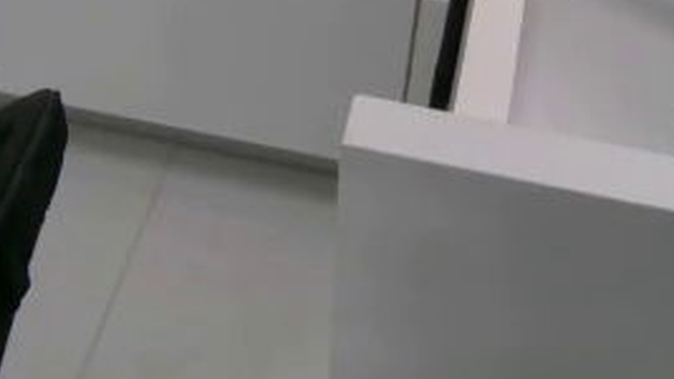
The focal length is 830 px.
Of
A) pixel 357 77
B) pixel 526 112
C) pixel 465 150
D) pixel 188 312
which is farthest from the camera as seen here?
pixel 188 312

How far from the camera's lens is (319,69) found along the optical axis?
61.9 centimetres

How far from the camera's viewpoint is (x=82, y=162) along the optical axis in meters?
0.88

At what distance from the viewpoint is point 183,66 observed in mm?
655

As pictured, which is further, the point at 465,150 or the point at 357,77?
the point at 357,77

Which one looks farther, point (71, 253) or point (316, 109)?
point (71, 253)

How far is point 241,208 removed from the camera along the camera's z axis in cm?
84.5

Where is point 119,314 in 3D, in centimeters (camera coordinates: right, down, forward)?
(-20.7, 11.8, 78.4)

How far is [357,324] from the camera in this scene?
1.042ft

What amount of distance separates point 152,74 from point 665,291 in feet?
1.68

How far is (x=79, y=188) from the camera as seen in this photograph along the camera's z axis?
0.86 meters

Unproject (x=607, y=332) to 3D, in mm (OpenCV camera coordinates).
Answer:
(91, 48, 280)

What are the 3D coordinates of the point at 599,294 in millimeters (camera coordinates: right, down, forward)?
(81, 32, 256)

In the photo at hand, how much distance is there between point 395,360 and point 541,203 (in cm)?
14.1

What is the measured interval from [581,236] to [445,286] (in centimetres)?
5.9

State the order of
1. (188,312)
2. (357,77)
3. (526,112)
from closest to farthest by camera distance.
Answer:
(526,112) → (357,77) → (188,312)

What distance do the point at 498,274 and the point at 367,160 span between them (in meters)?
0.07

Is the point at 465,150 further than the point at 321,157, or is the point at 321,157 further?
the point at 321,157

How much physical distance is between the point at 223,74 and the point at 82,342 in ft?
0.99

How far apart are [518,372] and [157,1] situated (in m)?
0.40

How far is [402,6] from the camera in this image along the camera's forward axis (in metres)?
0.55

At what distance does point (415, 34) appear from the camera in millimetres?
570

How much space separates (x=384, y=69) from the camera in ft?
1.98
